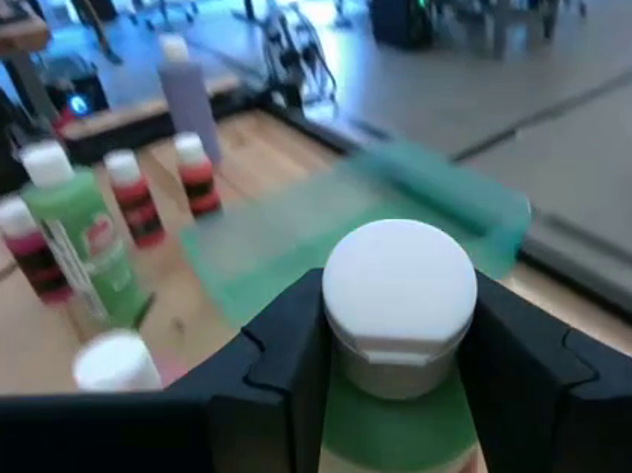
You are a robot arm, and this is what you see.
So how far away from us is the white cap seen at x=112, y=369 in this picture (cm)? Digits only. 18.8
Sanity check: how long is the green bottle really (cm)? Digits only. 17.2
Say the depth of the green bottle. Answer in cm. Digits only. 35.4
